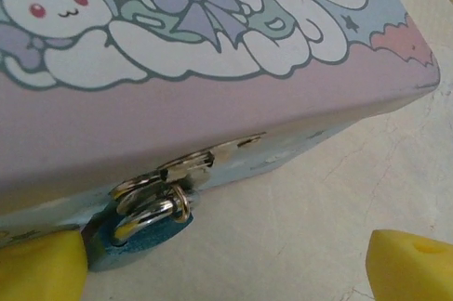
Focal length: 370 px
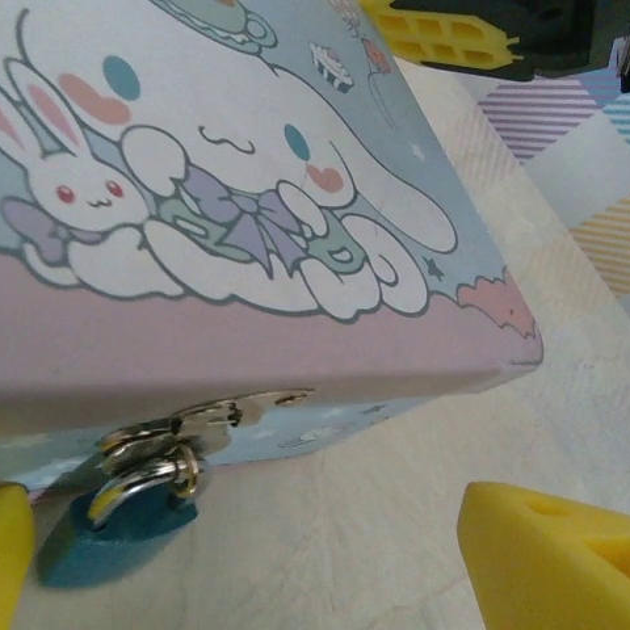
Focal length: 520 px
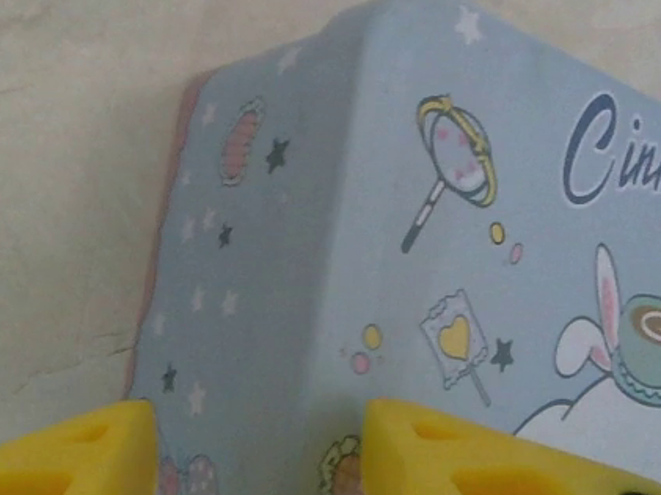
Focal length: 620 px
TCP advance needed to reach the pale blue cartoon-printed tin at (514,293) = 0.025 meters
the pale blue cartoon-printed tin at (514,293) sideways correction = right by 0.047 meters
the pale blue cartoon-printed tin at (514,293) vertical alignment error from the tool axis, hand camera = up by 0.008 meters
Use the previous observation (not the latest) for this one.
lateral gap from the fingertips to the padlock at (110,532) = left by 0.024 meters
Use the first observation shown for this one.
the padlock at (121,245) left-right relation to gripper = left
